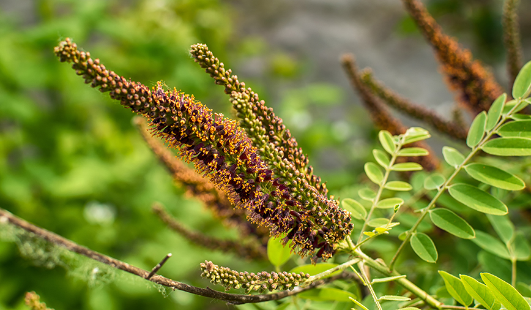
What distance is the green stem at pixel <450, 179> from the camera at?

Around 19.4 cm

How much farther than point <322, 217> is the green leaflet at pixel <494, 176> from the camera?

Around 2.9 cm

How far away does point <484, 140> sit from the point where this was shot?

Around 20.0 cm

How far does point <286, 223> lie from the point of view of this shot?

Around 16.3 cm

Where along the depth axis is point <184, 132>, counting from the camera?

Around 15.4 cm

how far between the green stem at pixel <450, 179> and the green leaflet at pixel <494, 176>

Around 1.7 cm

